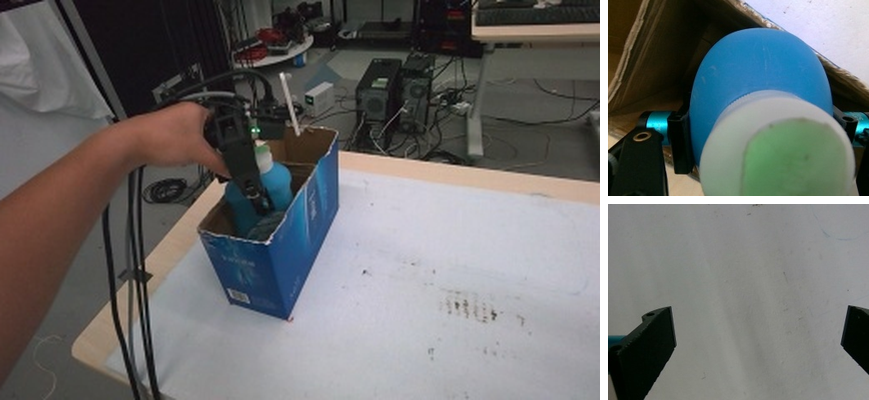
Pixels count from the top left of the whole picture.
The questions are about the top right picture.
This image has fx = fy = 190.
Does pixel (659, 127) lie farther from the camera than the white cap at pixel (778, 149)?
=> Yes.
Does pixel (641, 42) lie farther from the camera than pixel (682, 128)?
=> Yes.
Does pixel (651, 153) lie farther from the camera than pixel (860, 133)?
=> No.
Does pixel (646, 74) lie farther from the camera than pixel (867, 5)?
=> No.
